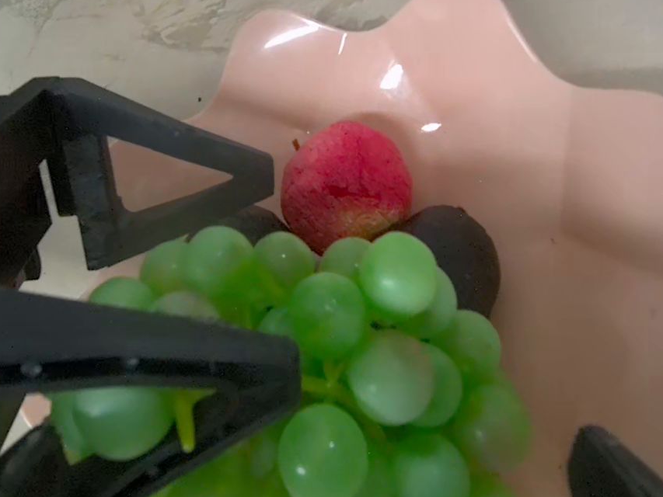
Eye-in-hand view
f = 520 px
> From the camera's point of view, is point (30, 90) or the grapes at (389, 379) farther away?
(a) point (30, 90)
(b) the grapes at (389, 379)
a
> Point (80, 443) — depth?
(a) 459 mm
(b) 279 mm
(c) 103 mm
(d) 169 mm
c
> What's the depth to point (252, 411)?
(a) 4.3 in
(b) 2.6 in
a
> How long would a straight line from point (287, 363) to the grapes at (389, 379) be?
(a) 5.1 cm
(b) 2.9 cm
b
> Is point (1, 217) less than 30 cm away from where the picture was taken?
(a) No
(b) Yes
b
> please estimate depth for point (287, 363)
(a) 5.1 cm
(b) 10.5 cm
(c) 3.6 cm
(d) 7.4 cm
b
